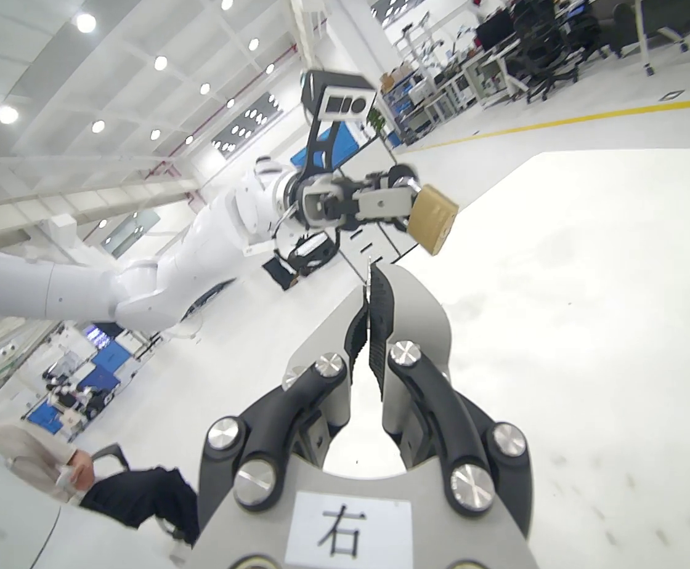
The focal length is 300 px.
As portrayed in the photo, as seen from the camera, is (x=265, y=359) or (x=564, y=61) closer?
(x=265, y=359)

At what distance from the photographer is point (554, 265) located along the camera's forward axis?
31.3 centimetres

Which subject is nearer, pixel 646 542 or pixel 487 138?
pixel 646 542

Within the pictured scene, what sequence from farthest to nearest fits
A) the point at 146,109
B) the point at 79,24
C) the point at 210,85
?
the point at 210,85
the point at 146,109
the point at 79,24

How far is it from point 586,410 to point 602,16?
4.544m

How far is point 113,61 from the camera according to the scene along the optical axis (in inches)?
140.20

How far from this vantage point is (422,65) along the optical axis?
537.5cm

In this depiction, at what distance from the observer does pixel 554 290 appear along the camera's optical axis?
28.9cm

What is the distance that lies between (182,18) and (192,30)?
32.7 cm

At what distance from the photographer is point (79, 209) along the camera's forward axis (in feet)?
15.995

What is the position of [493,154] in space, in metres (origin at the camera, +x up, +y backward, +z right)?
(1.425, -3.097, 1.636)

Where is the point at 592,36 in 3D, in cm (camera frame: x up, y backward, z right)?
(301.6, -312.5, 299.1)

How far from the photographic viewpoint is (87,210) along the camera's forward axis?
4977 mm

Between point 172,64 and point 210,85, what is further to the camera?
point 210,85

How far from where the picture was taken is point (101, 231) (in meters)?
5.885

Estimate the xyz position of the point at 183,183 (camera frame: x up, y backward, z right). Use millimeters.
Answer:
(2209, -6316, -3518)

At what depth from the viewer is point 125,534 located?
0.318 metres

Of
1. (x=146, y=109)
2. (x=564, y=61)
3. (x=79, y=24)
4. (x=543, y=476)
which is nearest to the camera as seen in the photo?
(x=543, y=476)

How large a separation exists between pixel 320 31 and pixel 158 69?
9.881 ft

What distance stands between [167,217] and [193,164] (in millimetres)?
1267

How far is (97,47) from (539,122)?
499.8 centimetres

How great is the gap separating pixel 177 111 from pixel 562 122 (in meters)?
6.324

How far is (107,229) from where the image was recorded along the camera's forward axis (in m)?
5.900
